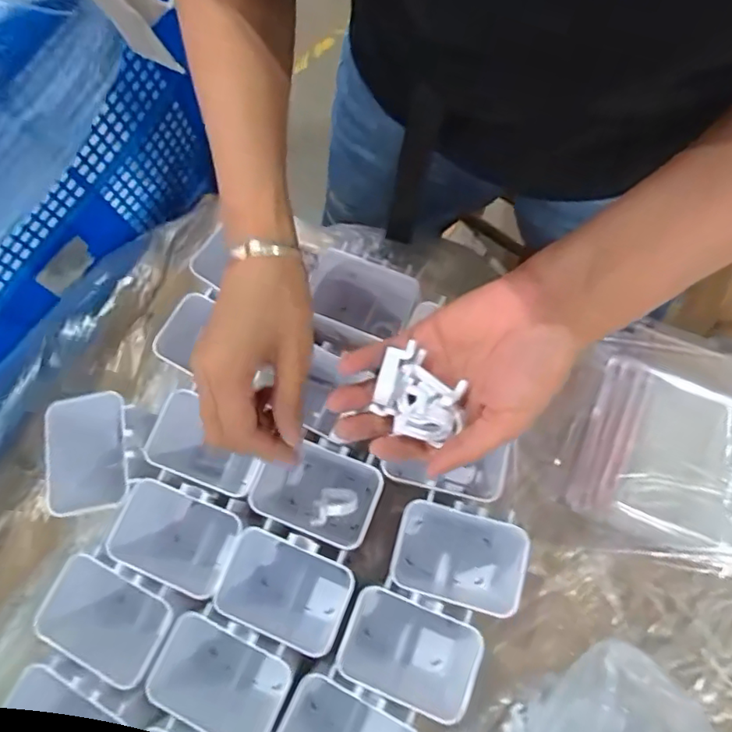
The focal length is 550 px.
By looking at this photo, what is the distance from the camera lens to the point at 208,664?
18.09 inches

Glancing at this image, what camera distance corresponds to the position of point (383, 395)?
0.299 meters

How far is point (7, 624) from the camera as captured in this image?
0.466 meters

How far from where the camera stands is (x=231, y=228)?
31.0cm

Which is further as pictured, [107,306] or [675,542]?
[107,306]

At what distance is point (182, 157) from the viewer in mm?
718

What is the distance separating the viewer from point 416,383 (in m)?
0.303

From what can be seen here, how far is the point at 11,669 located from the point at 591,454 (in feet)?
1.739

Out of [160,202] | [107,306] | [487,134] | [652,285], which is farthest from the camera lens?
[160,202]

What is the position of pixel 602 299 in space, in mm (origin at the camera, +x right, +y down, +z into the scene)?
(116, -32, 266)

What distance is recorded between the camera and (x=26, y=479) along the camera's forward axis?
1.613 feet

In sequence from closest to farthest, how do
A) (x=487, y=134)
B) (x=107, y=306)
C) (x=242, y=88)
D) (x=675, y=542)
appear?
(x=242, y=88)
(x=487, y=134)
(x=675, y=542)
(x=107, y=306)

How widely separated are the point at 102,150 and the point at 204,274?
0.834 ft

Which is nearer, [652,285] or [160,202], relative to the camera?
[652,285]

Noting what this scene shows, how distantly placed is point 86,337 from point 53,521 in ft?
0.563

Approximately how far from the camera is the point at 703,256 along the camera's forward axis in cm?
26.2

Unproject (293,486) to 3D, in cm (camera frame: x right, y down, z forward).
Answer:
(-6.7, 11.2, 50.7)

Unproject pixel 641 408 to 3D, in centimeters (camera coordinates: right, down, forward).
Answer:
(25.7, 4.0, 50.8)

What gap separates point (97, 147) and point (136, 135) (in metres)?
0.052

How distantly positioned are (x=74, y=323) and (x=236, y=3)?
345 mm

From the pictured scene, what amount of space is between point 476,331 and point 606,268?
0.232 ft

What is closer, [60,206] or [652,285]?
[652,285]

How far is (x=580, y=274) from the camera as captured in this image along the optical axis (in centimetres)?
26.9
